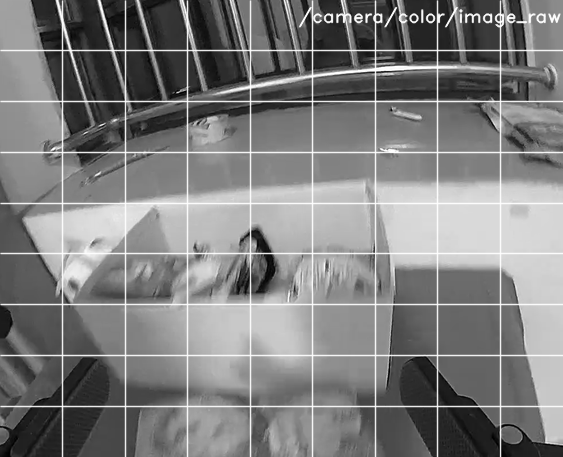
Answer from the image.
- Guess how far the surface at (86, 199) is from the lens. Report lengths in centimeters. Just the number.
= 58.9
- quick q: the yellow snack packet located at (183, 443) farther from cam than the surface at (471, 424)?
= yes
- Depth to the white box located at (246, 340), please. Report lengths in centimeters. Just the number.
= 27.1
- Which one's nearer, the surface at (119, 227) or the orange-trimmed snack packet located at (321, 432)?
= orange-trimmed snack packet located at (321, 432)
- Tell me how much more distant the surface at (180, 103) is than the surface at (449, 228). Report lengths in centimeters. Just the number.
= 45.1
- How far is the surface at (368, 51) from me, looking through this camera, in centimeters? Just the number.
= 74.6
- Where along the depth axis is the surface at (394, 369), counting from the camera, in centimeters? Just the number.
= 30.9
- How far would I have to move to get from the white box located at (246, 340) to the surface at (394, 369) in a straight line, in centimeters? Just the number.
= 15.1
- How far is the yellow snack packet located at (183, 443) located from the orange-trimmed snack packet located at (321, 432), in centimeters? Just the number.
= 10.9
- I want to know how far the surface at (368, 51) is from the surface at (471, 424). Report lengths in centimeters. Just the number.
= 84.1
